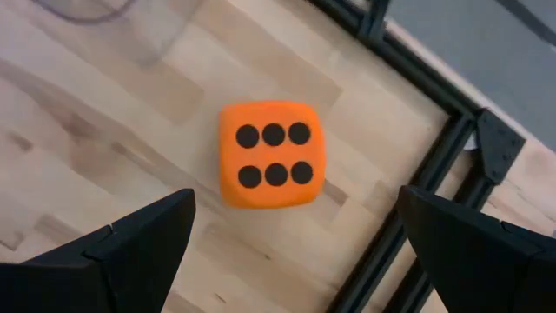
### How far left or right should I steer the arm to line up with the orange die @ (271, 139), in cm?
Left: 1.4 centimetres

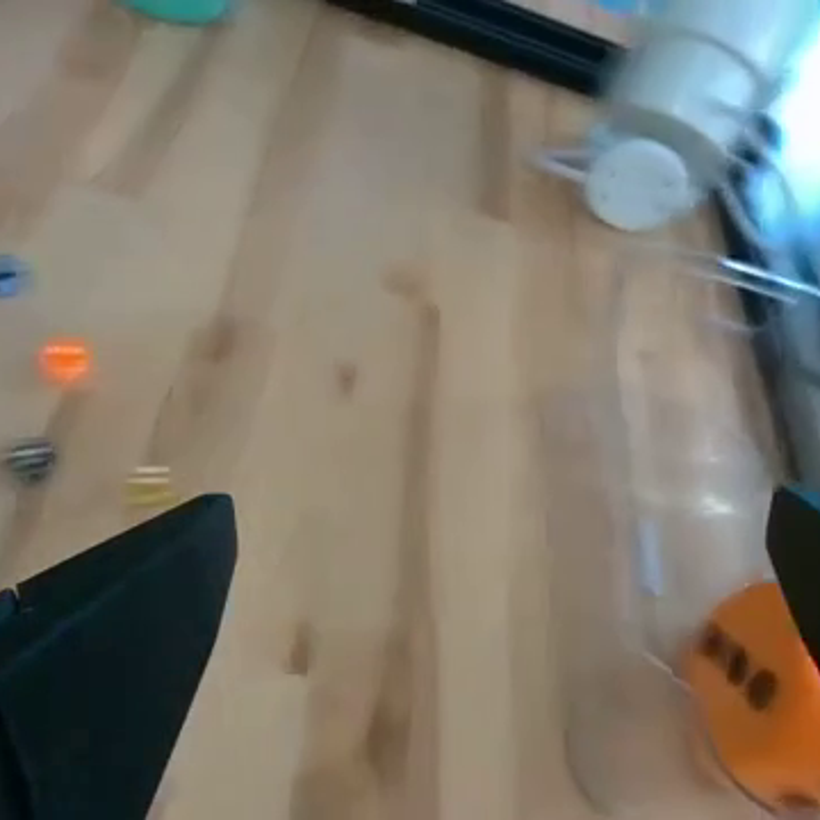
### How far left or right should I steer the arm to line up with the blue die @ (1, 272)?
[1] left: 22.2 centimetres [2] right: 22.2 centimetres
1

